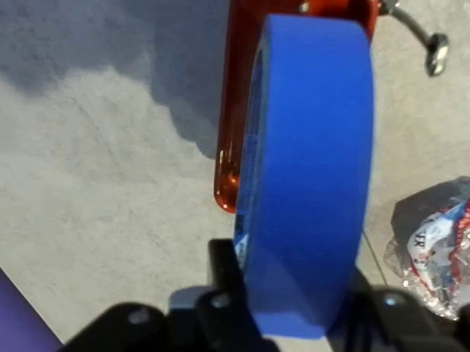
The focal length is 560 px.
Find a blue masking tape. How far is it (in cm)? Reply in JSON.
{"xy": [310, 99], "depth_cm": 13.2}
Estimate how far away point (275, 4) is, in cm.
19.1
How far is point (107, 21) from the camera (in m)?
0.254
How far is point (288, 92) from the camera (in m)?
0.134
